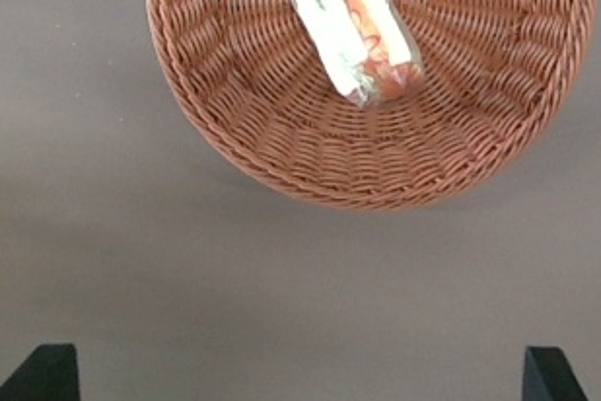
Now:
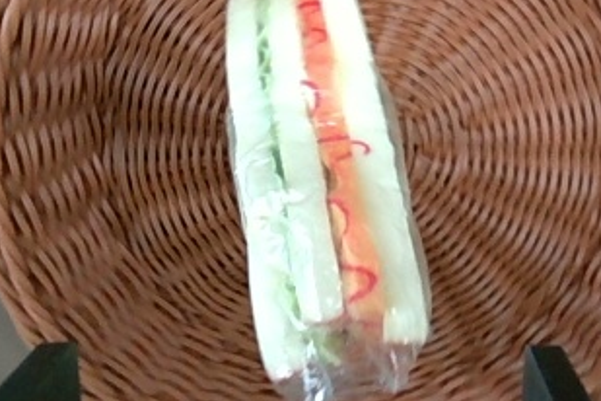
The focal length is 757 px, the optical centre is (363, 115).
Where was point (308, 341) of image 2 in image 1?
[355, 75]
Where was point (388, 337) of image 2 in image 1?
[392, 62]
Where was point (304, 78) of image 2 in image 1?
out of view
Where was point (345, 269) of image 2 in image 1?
[364, 39]
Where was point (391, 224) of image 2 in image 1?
[382, 13]
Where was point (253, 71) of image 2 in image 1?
out of view
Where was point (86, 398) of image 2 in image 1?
[257, 170]
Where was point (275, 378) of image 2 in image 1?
[345, 94]
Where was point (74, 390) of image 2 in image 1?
on the gripper
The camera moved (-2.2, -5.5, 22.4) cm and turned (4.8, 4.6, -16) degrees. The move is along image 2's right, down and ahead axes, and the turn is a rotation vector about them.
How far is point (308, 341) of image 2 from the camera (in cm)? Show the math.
Same point in image 1: (355, 75)
Lens distortion: small
Corrected for the turn = (355, 75) rotated by (-4.8, -4.6, 16) degrees = (297, 129)
Parallax in y = 129 − 341 = -212 px
Pixels from centre = 129 − 115 = 14 px
Depth = (focal length × move down − pixels from centre × move ahead) / parallax = (757 × (-5.5) − 14 × 22.4) / (-212) = (-4163.5 − 313.6) / (-212) = -4477.1 / (-212) = 21.1 cm
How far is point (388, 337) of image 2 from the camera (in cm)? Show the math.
Same point in image 1: (392, 62)
Lens distortion: small
Corrected for the turn = (392, 62) rotated by (-4.8, -4.6, 16) degrees = (337, 126)
Parallax in y = 126 − 337 = -211 px
Pixels from centre = 126 − 115 = 11 px
Depth = (focal length × move down − pixels from centre × move ahead) / parallax = (757 × (-5.5) − 11 × 22.4) / (-211) = (-4163.5 − 246.4) / (-211) = -4409.9 / (-211) = 20.9 cm
